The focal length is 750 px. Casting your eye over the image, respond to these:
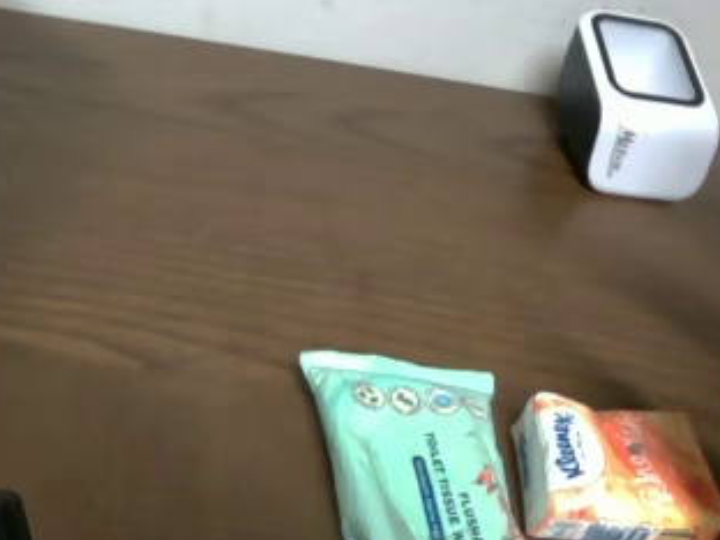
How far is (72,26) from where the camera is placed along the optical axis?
557 millimetres

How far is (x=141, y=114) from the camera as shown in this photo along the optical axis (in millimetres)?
476

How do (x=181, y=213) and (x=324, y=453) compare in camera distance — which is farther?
(x=181, y=213)

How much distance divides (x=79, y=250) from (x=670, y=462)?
28.1cm

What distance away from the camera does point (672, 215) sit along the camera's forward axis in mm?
499

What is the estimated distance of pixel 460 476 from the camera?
0.871 ft

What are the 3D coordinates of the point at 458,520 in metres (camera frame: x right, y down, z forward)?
(0.033, 0.084, 0.251)

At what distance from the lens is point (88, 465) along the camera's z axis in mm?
276

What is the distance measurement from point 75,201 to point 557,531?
28.5 centimetres

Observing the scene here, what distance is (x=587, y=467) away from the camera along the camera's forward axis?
273 millimetres

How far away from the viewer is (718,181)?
1.814 feet

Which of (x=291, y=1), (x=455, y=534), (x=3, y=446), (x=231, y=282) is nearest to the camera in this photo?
(x=455, y=534)

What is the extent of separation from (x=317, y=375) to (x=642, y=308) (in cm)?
20.7

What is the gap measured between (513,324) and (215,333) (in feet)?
0.488

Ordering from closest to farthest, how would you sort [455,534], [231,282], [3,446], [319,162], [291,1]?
[455,534]
[3,446]
[231,282]
[319,162]
[291,1]

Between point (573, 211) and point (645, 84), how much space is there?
9.6 cm

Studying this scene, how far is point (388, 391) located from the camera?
11.59 inches

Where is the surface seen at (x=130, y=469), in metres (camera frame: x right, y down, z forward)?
(-0.084, 0.074, 0.278)

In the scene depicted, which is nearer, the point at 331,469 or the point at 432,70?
the point at 331,469

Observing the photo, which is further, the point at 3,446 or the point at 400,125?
the point at 400,125

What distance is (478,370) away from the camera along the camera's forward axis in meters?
0.350

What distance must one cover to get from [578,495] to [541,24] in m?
0.425

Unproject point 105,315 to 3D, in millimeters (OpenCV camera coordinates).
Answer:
(-113, 20, 337)
